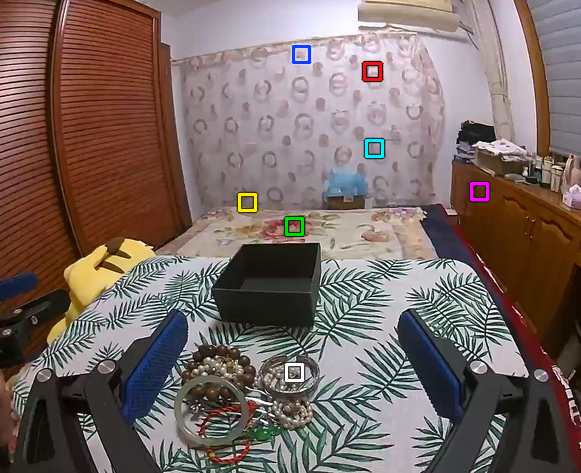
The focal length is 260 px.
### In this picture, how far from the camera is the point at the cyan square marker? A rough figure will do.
2.0 m

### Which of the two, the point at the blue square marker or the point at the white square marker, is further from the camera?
the point at the blue square marker

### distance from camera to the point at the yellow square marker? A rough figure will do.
2.4 m

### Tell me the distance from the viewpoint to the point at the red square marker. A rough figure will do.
1.7 m

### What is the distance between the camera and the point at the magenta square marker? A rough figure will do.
1.5 m

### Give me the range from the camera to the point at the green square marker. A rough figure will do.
1.4 m

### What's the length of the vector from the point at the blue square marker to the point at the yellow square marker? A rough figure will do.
1.4 m

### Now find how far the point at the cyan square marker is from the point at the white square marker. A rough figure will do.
2.1 m

